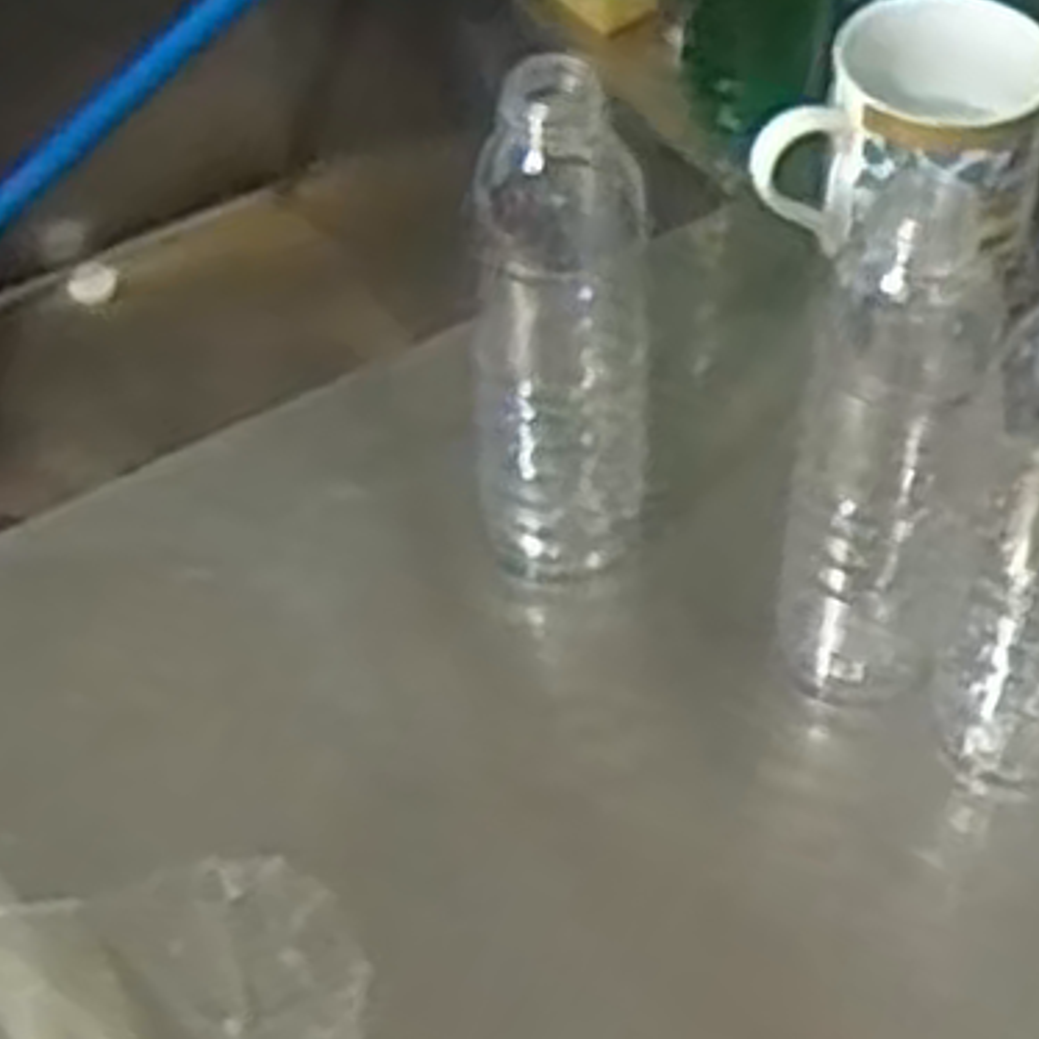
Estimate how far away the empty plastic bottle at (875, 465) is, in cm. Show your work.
Endpoints: (948, 171), (813, 698)
Real size ≈ 17.8 cm
Apparent size = sqrt((948 - 813)^2 + (698 - 171)^2) = 544 px
Focal length ≈ 2000 px
Distance = focal length * real size / apparent size = 2000 * 17.8 / 544 = 65.4 cm
